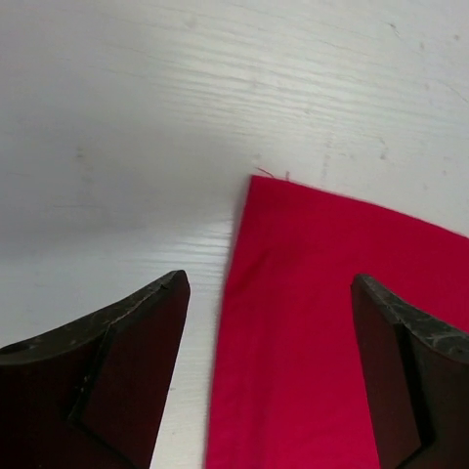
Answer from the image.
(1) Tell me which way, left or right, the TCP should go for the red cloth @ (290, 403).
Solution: Right.
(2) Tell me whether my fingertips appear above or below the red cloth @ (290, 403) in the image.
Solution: Above.
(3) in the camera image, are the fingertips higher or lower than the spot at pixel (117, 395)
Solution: Higher.
